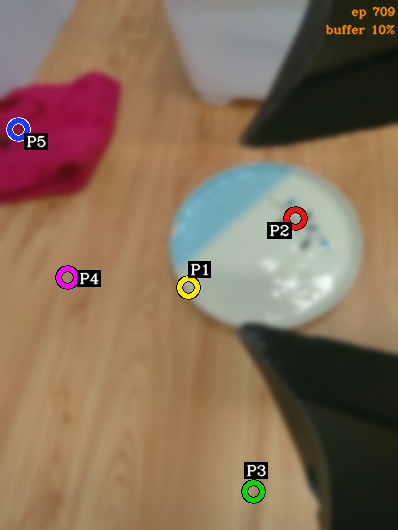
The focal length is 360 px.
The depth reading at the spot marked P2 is 16 inches.
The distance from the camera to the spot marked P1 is 15 inches.
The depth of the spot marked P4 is 17 inches.
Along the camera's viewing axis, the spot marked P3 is 12 inches out.
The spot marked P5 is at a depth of 21 inches.
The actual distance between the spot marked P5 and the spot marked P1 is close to 15 inches.
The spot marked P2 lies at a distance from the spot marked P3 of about 10 inches.
